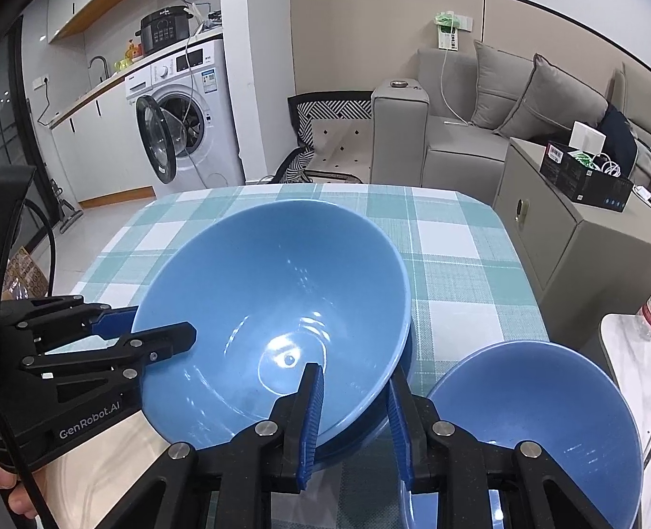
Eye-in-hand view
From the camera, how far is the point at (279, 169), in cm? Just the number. 148.8
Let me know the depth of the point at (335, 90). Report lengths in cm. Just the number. 150.1
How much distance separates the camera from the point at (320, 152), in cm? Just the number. 177.0
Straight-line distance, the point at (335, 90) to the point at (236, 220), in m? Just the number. 1.640
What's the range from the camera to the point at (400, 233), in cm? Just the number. 37.7
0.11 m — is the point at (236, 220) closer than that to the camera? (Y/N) N
